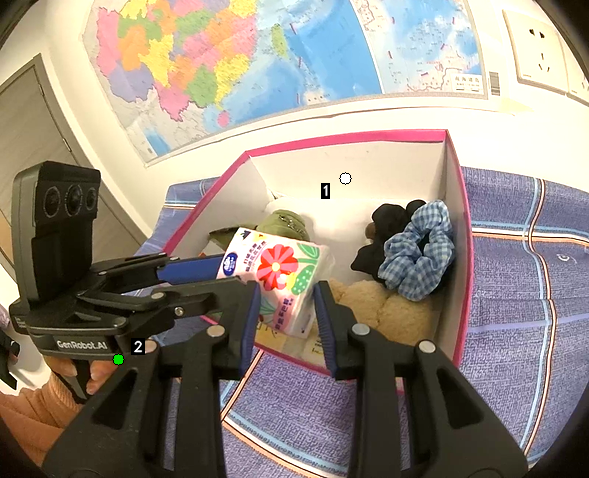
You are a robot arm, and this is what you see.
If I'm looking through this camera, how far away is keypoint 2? 6.7 centimeters
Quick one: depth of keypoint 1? 29.8 centimeters
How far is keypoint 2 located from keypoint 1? 30.7 centimeters
